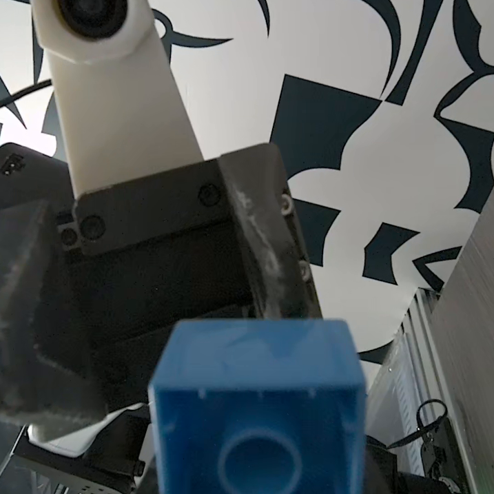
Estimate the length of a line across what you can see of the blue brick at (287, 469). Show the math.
Actual size: about 3.1 cm
Endpoints: (158, 469), (362, 469)
Size in pixels = 362 - 158 = 204 px
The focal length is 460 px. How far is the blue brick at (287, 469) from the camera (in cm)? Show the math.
Depth = focal length * actual size / size in pixels = 460 * 3.1 / 204 = 7.0 cm
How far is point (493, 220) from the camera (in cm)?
56.8
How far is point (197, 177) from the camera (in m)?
0.152
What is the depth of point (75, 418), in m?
0.124
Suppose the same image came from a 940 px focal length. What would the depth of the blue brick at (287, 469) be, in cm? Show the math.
Depth = focal length * actual size / size in pixels = 940 * 3.1 / 204 = 14.3 cm
